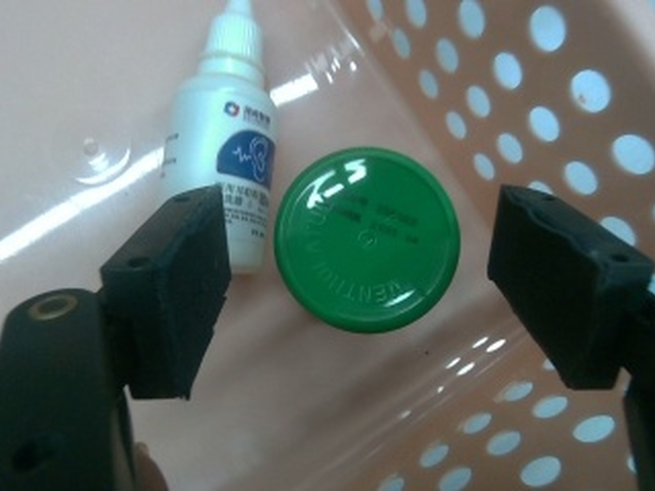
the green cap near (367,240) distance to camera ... 94 millimetres
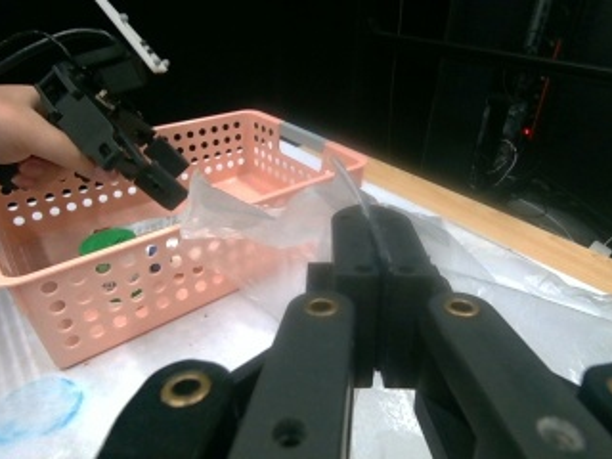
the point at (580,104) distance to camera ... 1642 millimetres
